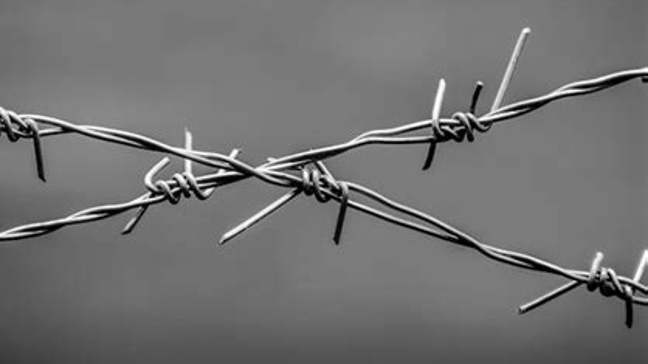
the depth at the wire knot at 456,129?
42.6 cm.

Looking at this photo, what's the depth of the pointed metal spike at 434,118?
I'd estimate 42.4 cm.

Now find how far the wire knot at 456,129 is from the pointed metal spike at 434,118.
~0.8 cm

